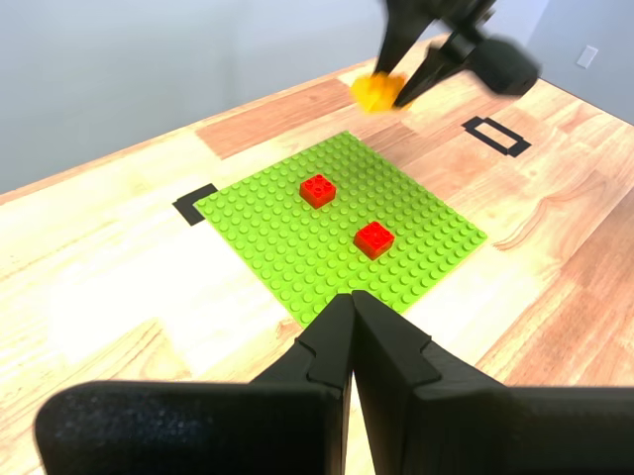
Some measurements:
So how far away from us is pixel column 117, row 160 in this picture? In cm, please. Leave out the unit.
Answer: 49.4
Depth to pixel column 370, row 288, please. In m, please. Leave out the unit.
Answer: 0.406
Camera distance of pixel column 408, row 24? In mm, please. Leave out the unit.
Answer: 347
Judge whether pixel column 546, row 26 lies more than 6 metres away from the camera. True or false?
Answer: false
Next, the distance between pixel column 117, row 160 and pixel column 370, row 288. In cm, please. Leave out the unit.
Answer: 35.6
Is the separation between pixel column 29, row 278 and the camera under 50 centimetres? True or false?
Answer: true
